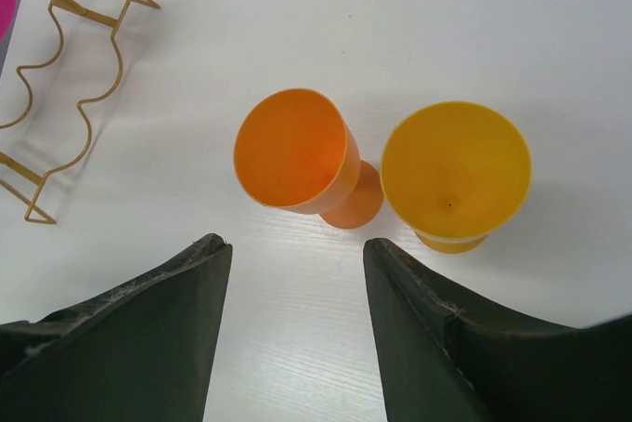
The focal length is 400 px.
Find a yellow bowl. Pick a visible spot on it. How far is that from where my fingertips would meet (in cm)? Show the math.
Where the fingertips would meet: at (295, 246), depth ≈ 14.9 cm
Yellow bowl: at (457, 164), depth ≈ 29.1 cm
Forward = object depth − fingertip depth = 29.1 − 14.9 = 14.2 cm
Right of the fingertips ≈ 11.5 cm
Down from the fingertips ≈ -4.2 cm
Distance = √(forward² + right² + down²) = √(14.2² + 11.5² + (-4.2)²) = 18.7 cm
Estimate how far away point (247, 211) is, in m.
0.459
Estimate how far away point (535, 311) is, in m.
0.346
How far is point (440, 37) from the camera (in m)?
0.418
